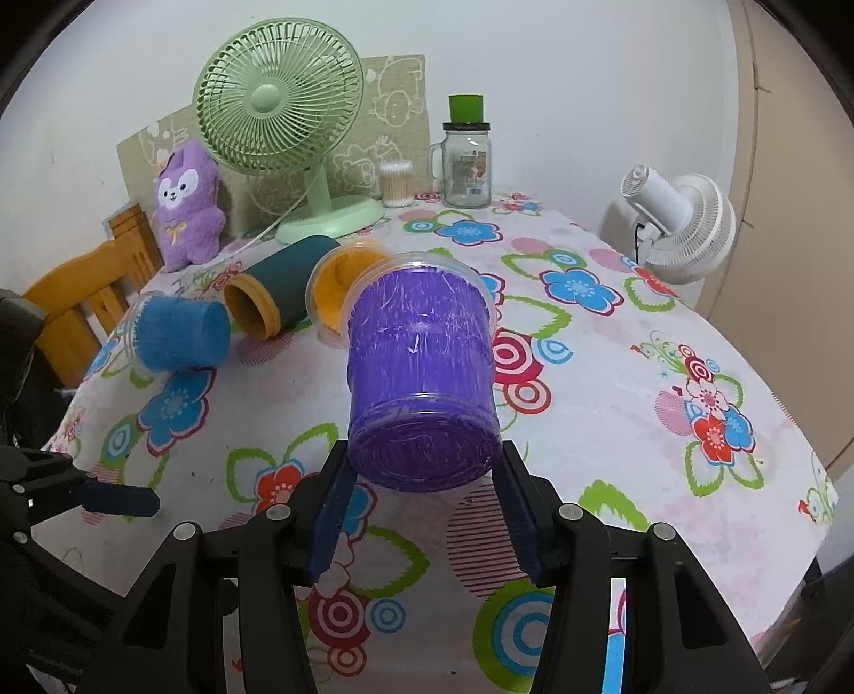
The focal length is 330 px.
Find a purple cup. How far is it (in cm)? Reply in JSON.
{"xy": [422, 374], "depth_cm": 9.8}
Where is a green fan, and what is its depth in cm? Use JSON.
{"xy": [278, 102], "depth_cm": 24.7}
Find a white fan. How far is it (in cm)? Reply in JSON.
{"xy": [684, 225], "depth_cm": 49.4}
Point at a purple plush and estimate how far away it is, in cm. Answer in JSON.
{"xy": [187, 203], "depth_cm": 37.4}
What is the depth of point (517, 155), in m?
0.554
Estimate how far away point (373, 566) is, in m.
0.129
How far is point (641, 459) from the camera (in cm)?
15.3
